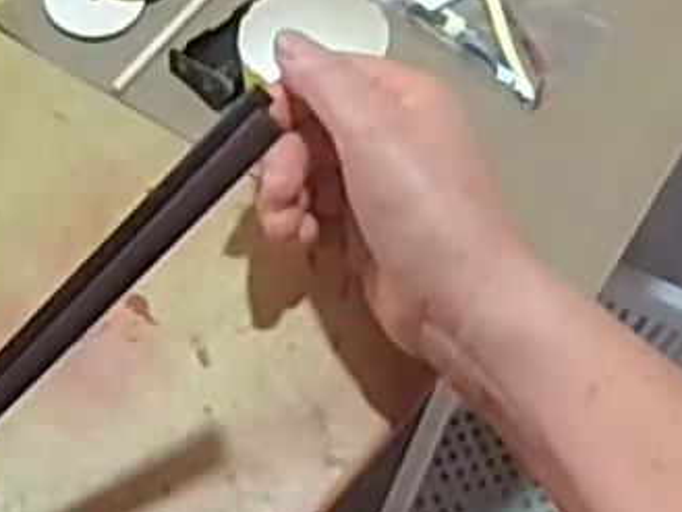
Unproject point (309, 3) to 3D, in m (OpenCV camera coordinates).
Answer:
(-0.013, -0.101, 0.468)

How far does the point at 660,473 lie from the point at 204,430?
162 mm

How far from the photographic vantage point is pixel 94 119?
1.606 feet

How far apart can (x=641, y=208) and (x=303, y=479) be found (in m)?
0.176

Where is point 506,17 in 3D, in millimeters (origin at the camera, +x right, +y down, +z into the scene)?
(71, -105, 530)

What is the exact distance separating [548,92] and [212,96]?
0.143 meters

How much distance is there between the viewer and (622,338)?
1.200 feet

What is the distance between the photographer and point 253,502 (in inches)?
16.30

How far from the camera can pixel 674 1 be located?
0.546m

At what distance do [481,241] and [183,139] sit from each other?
0.528 feet

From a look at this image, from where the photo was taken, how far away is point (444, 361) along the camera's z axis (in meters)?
0.388

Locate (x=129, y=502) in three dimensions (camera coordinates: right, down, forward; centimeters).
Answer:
(-7.5, 8.7, 41.0)

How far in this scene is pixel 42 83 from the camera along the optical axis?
0.497 m

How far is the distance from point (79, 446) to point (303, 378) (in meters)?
0.087

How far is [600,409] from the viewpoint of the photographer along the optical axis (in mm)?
357

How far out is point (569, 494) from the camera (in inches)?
14.15

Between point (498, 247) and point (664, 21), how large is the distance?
21.3 centimetres

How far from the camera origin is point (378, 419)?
1.436 feet
